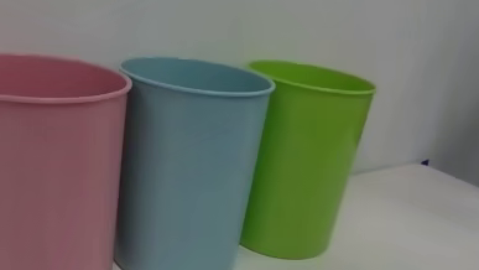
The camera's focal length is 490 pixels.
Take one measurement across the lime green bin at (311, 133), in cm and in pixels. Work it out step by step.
True size ≈ 26.2 cm
Opposite edges: (304, 257), (312, 66)
Size in the image = √((312 - 304)² + (257 - 66)²) = 191 px
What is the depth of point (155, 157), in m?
0.479
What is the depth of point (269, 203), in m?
0.603
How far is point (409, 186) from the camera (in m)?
0.923
